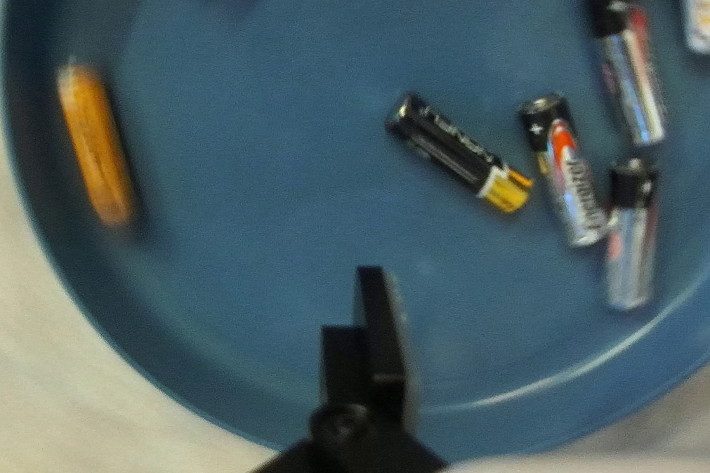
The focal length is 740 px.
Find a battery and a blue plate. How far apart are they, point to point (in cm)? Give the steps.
Battery: pixel (548, 121), depth ≈ 22.6 cm
Blue plate: pixel (262, 57), depth ≈ 22.9 cm
Offset across the image ≈ 9.0 cm
Depth offset = 22.9 − 22.6 = 0.3 cm
Distance = √(offset across the image² + depth offset²) = √(9.0² + 0.3²) = 9.0 cm
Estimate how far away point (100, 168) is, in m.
0.230
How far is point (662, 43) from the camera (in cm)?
22.5
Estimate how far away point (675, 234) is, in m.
0.251
